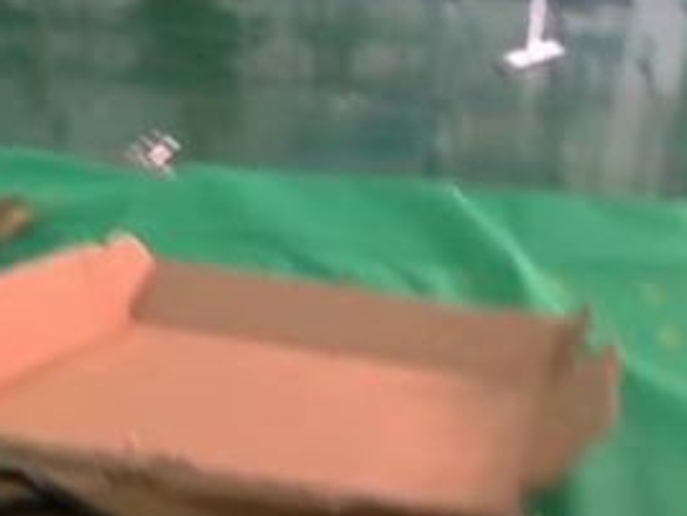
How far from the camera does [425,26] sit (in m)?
4.24

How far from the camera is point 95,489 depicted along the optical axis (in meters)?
0.37

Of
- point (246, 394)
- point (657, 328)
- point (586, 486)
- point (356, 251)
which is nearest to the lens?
point (586, 486)

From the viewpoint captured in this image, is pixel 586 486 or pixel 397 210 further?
pixel 397 210

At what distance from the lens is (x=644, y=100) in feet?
11.35

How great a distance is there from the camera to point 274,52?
12.604ft

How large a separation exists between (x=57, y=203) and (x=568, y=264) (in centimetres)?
38.2

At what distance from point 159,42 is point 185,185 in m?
3.18

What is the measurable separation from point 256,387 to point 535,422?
145 mm

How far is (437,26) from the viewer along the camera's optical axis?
4.24 metres

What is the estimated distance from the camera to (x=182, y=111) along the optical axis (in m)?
3.18

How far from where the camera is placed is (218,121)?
3121mm

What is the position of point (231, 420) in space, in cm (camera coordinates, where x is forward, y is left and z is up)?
(48.9, 5.5, -8.0)

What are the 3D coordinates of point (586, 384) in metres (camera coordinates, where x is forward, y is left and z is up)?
(0.450, -0.110, -0.057)

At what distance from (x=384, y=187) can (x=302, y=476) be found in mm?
413

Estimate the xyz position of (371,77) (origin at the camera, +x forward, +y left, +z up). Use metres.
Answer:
(3.606, -0.098, 0.618)

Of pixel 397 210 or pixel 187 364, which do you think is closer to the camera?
pixel 187 364

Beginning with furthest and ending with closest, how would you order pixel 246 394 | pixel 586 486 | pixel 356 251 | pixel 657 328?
pixel 356 251
pixel 657 328
pixel 246 394
pixel 586 486

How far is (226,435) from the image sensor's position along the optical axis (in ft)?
1.56

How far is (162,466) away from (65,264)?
17.4 cm

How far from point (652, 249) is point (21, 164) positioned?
522mm

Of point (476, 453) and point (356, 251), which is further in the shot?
point (356, 251)

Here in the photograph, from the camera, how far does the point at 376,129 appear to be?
3.12m
